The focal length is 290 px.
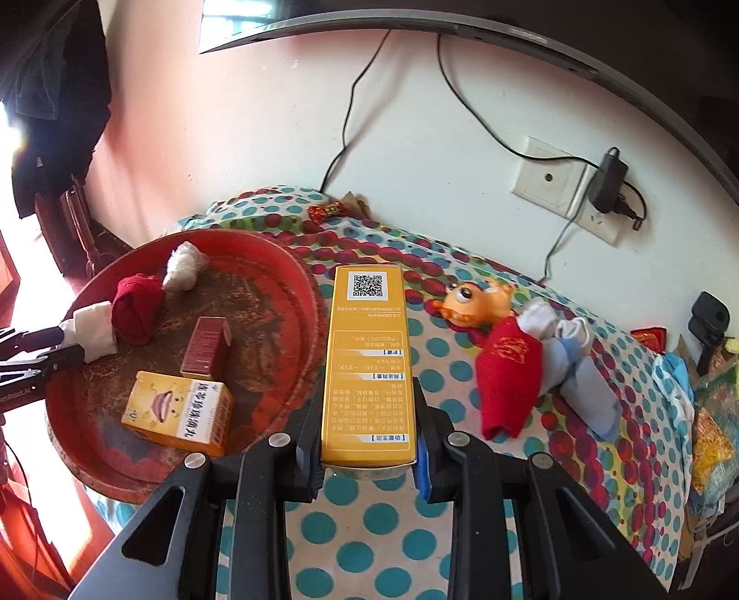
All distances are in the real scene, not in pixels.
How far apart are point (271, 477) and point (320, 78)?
478 millimetres

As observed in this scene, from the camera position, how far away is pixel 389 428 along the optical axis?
8.5 centimetres

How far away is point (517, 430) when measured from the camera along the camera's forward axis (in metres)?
0.20

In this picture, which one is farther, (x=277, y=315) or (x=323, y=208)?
(x=323, y=208)

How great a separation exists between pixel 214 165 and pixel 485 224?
0.58m

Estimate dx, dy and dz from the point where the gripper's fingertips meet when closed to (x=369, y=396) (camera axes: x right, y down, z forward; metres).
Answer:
(-0.001, -0.009, -0.036)

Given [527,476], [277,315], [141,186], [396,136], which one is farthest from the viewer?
[141,186]

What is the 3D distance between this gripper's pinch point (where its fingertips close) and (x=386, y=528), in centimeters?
11.3

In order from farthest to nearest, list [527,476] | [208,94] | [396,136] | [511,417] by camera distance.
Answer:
[208,94] > [396,136] > [511,417] > [527,476]

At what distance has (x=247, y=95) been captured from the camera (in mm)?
378

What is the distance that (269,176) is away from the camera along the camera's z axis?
0.48 meters

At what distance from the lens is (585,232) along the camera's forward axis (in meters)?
0.29

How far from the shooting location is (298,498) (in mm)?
65

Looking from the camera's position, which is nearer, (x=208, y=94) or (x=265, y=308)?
(x=265, y=308)

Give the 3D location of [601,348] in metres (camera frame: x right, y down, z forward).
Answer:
(0.323, 0.049, 0.294)

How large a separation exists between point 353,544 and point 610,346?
406 mm

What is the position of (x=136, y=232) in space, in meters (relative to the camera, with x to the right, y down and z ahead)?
(-1.102, -0.387, 0.982)

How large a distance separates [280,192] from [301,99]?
0.17m

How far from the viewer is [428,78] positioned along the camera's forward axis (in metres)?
0.27

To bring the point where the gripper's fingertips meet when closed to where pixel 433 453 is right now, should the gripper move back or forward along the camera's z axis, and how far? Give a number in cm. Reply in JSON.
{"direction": "back", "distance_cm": 5.5}

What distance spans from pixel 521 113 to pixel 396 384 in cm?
35.5

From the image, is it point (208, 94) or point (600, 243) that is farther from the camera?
point (208, 94)

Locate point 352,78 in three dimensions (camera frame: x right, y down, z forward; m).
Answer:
(-0.022, -0.338, 0.305)

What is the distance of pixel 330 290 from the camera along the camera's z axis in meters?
0.31

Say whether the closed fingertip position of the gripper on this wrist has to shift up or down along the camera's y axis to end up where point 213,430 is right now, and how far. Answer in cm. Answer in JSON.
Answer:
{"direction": "down", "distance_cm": 4.2}

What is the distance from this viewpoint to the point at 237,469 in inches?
2.70

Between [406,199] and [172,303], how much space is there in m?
0.35
